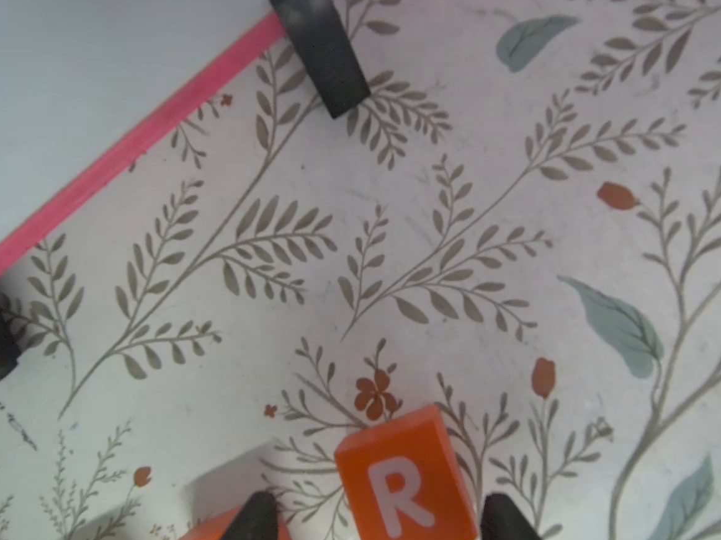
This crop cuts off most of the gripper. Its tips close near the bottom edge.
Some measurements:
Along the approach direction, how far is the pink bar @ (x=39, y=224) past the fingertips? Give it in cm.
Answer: about 4.8 cm
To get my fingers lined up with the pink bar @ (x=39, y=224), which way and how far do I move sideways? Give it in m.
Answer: left: 0.096 m
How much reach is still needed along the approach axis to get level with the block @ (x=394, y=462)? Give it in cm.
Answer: about 1.4 cm
